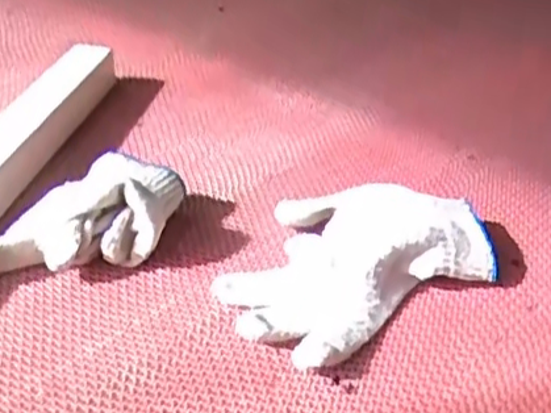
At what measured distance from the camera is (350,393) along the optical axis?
404mm

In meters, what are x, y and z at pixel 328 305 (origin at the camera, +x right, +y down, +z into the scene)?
(0.030, 0.057, 0.437)

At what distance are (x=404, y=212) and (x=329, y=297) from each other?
7.9 centimetres

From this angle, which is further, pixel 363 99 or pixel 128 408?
pixel 363 99

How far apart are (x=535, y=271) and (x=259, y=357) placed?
188 mm

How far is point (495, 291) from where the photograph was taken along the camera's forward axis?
0.468 metres

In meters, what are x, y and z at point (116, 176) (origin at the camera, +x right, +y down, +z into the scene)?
(-0.100, -0.019, 0.476)

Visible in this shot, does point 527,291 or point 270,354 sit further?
point 527,291

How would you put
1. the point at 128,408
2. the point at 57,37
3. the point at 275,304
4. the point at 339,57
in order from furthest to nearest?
the point at 339,57, the point at 57,37, the point at 275,304, the point at 128,408

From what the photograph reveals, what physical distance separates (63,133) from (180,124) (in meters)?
0.094

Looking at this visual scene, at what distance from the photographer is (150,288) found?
0.466 metres

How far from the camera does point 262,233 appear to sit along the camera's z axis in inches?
20.02

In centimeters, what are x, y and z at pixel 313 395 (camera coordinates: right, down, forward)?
(2.0, 10.1, 40.4)

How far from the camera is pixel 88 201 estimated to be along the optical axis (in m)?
0.458

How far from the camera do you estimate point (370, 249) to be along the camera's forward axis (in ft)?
1.499

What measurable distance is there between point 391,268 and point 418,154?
0.165 metres

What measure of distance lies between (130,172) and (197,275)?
0.082 m

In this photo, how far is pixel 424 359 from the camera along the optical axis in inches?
16.72

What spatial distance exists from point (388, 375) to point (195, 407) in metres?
0.106

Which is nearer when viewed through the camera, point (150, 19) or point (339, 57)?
point (339, 57)

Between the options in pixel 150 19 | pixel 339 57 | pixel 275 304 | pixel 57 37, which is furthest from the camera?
pixel 150 19

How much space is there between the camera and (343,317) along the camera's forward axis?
16.90 inches

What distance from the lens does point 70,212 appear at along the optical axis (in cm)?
46.0
